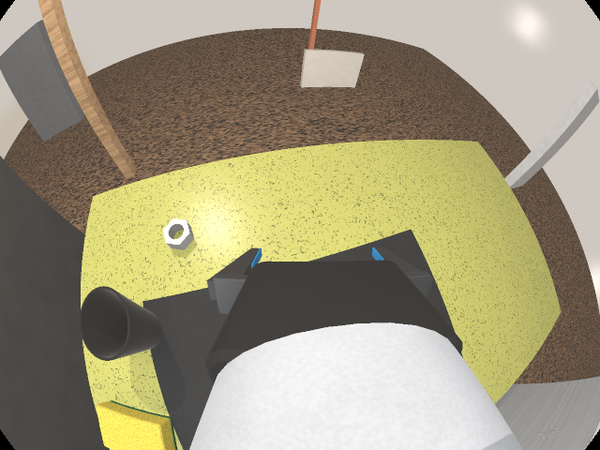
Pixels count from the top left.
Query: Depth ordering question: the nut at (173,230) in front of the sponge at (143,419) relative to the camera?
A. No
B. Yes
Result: A
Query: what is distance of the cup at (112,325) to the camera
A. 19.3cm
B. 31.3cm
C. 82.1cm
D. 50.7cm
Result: A
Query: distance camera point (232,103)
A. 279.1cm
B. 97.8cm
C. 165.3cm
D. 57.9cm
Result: C
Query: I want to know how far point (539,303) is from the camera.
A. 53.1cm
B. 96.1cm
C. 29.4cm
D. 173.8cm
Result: C
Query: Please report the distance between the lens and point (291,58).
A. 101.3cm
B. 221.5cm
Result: B
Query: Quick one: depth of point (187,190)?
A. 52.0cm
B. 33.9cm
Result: B
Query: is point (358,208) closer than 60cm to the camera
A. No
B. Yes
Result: B
